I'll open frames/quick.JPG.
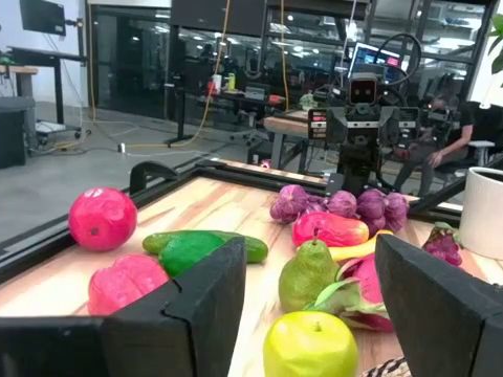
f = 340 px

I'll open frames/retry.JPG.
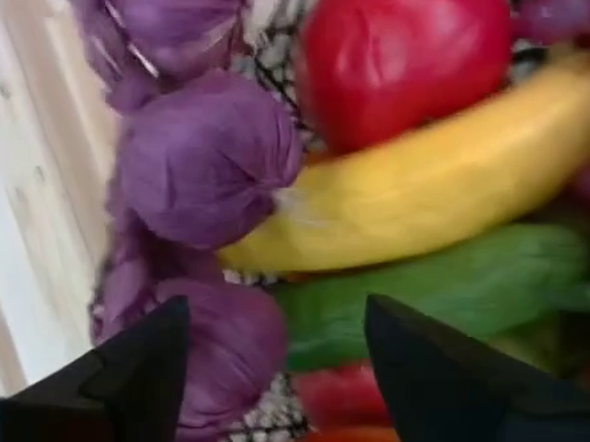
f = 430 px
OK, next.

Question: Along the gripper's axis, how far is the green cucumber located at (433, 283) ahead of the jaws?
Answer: 33 millimeters

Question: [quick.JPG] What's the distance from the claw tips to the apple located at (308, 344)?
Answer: 168 millimeters

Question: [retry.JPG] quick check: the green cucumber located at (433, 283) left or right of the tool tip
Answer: right

